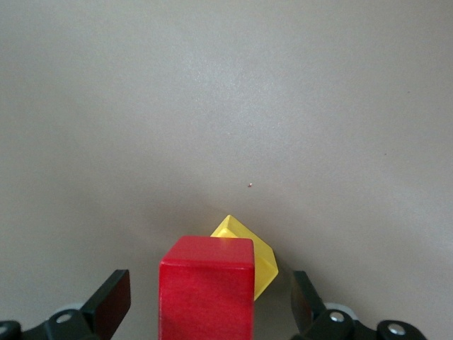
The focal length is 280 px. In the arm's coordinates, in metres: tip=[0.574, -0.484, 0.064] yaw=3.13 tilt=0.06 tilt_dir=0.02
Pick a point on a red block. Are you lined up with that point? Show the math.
Red block: pixel (207, 287)
Where the gripper would land: (211, 276)
Error right in the image ≈ 0.001 m
Error up in the image ≈ 0.006 m (measured parallel to the ground, though from here the point appears below the landing spot)
Image right, in the arm's axes = (cos(yaw), sin(yaw)) = (cos(3.13), sin(3.13)) = (-1.000, 0.012)
Image up, in the arm's axes = (-sin(yaw), cos(yaw)) = (-0.012, -1.000)
Move = error right × image right + error up × image up = 0.001 × (-1.000, 0.012) + 0.006 × (-0.012, -1.000) = (-0.001, -0.006) m
New position = tip + move = (0.574, -0.484) + (-0.001, -0.006) = (0.573, -0.490) m
Distance to move = √((-0.001)² + (-0.006)²) = 0.006 m
Lined up (within 0.02 m)? 0.006 < 0.02, so yes
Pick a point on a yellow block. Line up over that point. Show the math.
Yellow block: pixel (265, 265)
Where the gripper would land: (211, 276)
Error right in the image ≈ 0.034 m
Error up in the image ≈ -0.005 m (measured parallel to the ground, though from here the point appears above the landing spot)
Image right, in the arm's axes = (cos(yaw), sin(yaw)) = (cos(3.13), sin(3.13)) = (-1.000, 0.012)
Image up, in the arm's axes = (-sin(yaw), cos(yaw)) = (-0.012, -1.000)
Move = error right × image right + error up × image up = 0.034 × (-1.000, 0.012) + (-0.005) × (-0.012, -1.000) = (-0.034, 0.005) m
New position = tip + move = (0.574, -0.484) + (-0.034, 0.005) = (0.540, -0.479) m
Distance to move = √((-0.034)² + 0.005²) = 0.034 m
Lined up to begin with (within 0.02 m)? 0.034 ≥ 0.02, so no
